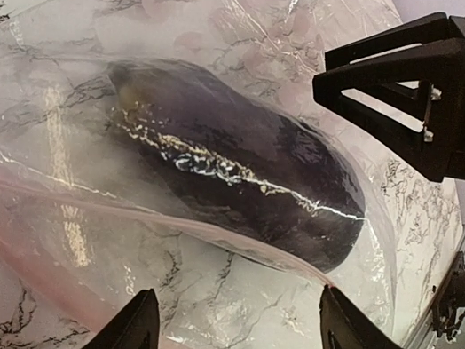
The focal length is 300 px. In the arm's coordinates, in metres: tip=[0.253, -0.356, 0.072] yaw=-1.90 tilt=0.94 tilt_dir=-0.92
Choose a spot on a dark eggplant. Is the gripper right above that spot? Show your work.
Dark eggplant: pixel (255, 173)
Going straight down, the gripper lands at: (165, 284)
Offset right in the image ≈ 0.018 m
Offset up in the image ≈ 0.052 m
Image right, in the arm's axes = (cos(yaw), sin(yaw)) = (cos(-1.90), sin(-1.90)) = (-0.323, -0.946)
Image up, in the arm's axes = (-sin(yaw), cos(yaw)) = (0.946, -0.323)
Move = offset right × image right + offset up × image up = 0.018 × (-0.323, -0.946) + 0.052 × (0.946, -0.323) = (0.043, -0.034) m
New position = tip + move = (0.253, -0.356) + (0.043, -0.034) = (0.296, -0.390) m
Distance to move = √(0.043² + (-0.034)²) = 0.055 m
Lined up (within 0.02 m)? 0.055 ≥ 0.02, so no
